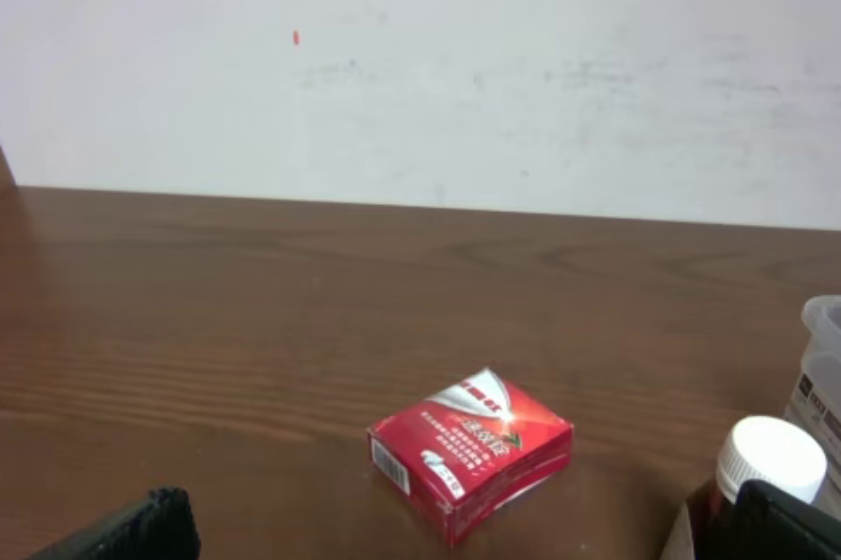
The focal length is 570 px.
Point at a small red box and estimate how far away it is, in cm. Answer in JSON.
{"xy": [470, 448], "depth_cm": 28.0}
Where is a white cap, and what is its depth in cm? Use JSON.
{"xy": [770, 451], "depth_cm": 18.3}
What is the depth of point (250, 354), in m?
0.400
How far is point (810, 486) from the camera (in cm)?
17.3
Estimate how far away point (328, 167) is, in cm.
63.0
